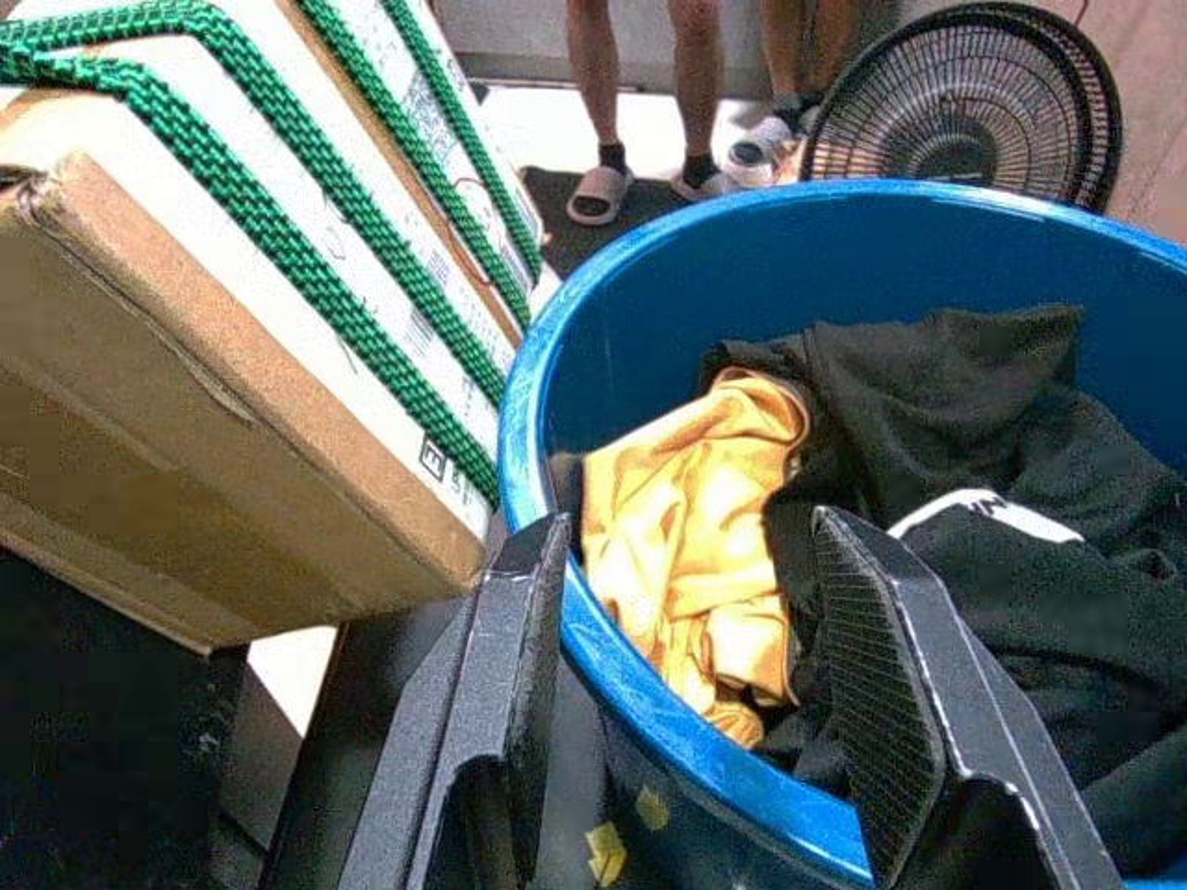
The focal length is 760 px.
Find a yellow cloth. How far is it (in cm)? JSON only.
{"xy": [677, 560], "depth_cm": 31.8}
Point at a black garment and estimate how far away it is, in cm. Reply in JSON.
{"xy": [957, 399], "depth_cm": 30.5}
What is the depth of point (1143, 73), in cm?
79.5
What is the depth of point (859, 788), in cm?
8.7
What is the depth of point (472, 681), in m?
0.074
